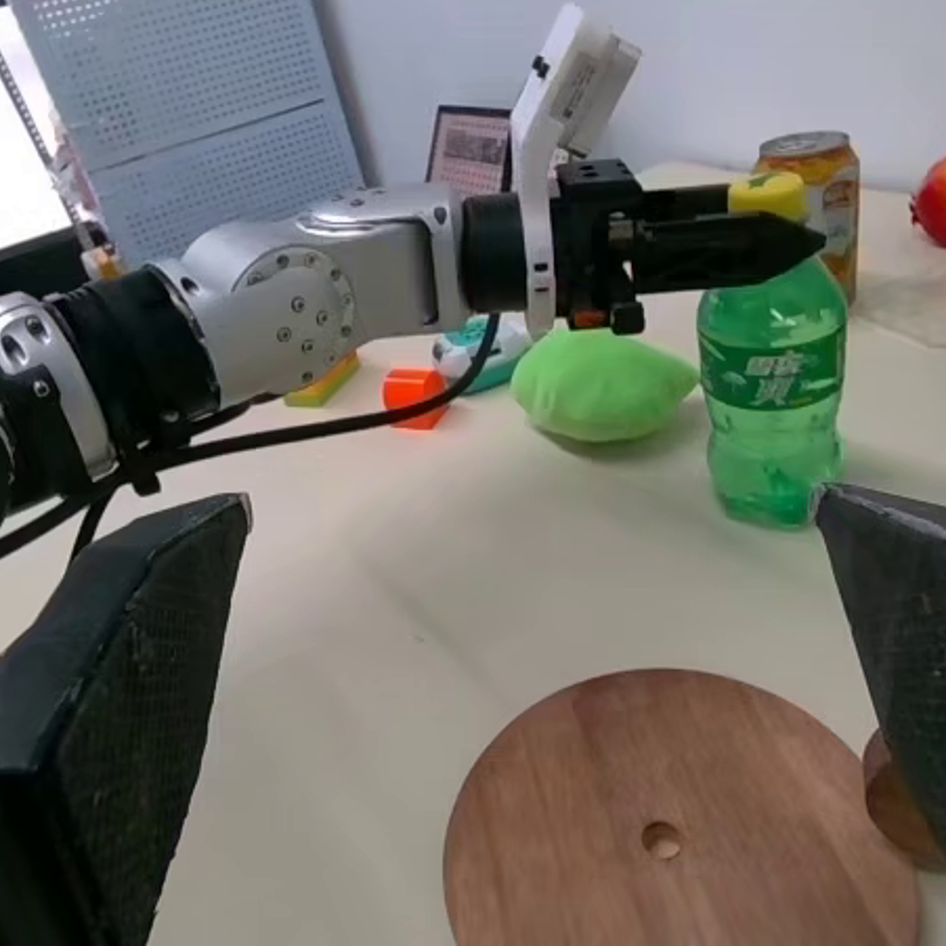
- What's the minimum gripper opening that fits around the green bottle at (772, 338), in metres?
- 0.056 m.
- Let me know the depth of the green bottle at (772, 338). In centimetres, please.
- 33.6 cm.
